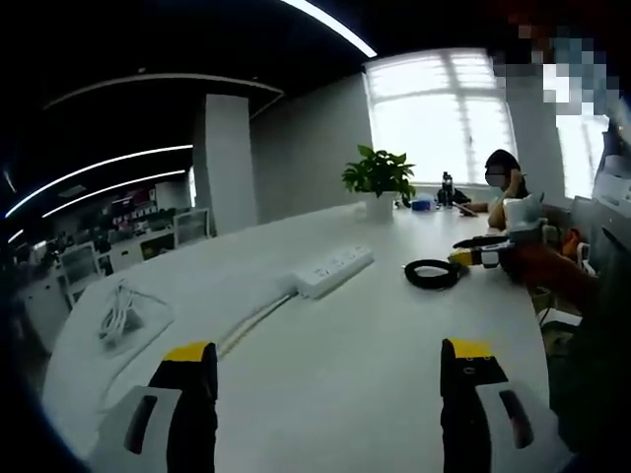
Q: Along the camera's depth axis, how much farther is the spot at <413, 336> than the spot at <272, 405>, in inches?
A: Approx. 2.9 inches
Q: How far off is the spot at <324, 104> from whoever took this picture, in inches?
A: Approx. 98.5 inches
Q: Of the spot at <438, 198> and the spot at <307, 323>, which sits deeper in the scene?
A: The spot at <438, 198>
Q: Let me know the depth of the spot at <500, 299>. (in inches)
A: Approx. 9.2 inches
